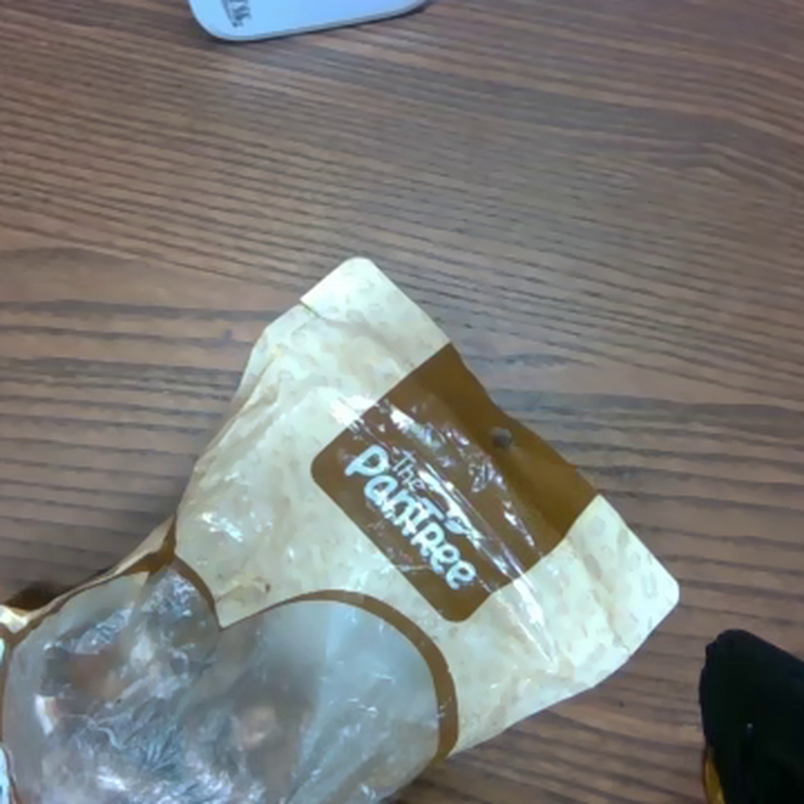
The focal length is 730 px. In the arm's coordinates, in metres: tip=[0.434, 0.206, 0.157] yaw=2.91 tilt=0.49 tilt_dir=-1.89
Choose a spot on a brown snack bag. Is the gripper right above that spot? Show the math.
Brown snack bag: at (394, 581)
Going straight down, the gripper lands at: (336, 535)
Gap right in the picture ≈ 0.018 m
Gap up in the picture ≈ -0.014 m
Picture right, in the arm's axes = (cos(yaw), sin(yaw)) = (cos(2.91), sin(2.91)) = (-0.973, 0.230)
Picture up, in the arm's axes = (-sin(yaw), cos(yaw)) = (-0.230, -0.973)
Move = gap right × picture right + gap up × picture up = 0.018 × (-0.973, 0.230) + (-0.014) × (-0.230, -0.973) = (-0.014, 0.018) m
New position = tip + move = (0.434, 0.206) + (-0.014, 0.018) = (0.420, 0.224) m
Length of the move = √((-0.014)² + 0.018²) = 0.023 m
Lined up (within 0.02 m)? 0.023 ≥ 0.02, so no
